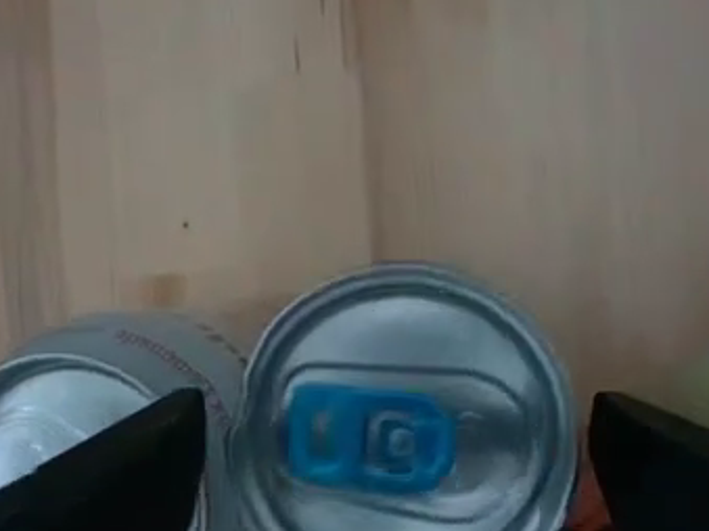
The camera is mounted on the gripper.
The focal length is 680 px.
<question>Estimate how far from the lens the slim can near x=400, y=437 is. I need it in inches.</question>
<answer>3.9in</answer>
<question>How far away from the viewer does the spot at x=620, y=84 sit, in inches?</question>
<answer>8.9in</answer>
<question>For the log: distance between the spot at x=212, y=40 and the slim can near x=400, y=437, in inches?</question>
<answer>7.4in</answer>
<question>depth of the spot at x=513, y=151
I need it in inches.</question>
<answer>9.0in</answer>
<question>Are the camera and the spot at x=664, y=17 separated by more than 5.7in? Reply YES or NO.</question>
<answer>YES</answer>
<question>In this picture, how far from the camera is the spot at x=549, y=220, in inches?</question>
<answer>9.0in</answer>
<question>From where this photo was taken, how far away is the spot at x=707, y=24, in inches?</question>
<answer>8.8in</answer>
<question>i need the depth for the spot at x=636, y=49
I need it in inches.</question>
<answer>8.9in</answer>
